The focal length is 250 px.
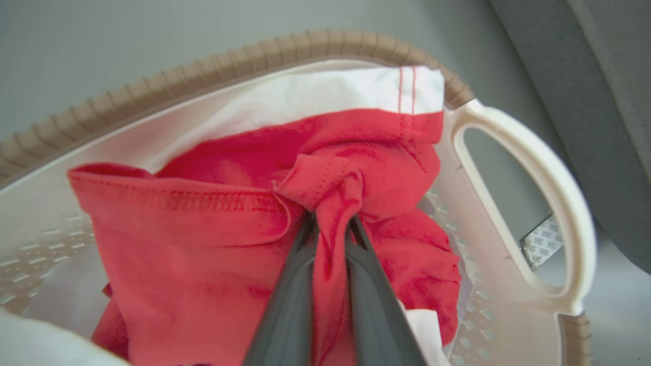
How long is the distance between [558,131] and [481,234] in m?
0.243

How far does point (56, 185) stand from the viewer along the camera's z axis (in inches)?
4.73

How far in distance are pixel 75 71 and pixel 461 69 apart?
0.422 metres

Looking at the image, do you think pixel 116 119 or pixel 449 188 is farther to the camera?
pixel 449 188

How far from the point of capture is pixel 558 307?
11.2cm

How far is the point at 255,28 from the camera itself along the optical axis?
26.4 centimetres

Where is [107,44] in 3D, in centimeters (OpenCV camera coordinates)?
(-21.7, -14.8, 23.3)

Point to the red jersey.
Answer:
(203,244)

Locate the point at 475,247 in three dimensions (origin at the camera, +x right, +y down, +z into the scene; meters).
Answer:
(0.094, 0.034, 0.155)

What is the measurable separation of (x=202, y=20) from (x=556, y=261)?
510 millimetres

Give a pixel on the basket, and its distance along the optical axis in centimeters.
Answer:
[534,168], 10.0 centimeters

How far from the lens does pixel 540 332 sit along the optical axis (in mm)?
122

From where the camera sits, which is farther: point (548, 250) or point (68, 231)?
point (548, 250)

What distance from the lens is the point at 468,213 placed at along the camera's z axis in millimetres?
147

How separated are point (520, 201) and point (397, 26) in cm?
26.9

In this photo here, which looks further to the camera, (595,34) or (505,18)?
(505,18)

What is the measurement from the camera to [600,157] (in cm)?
23.9

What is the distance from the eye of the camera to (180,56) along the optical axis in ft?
0.810

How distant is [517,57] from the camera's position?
12.32 inches
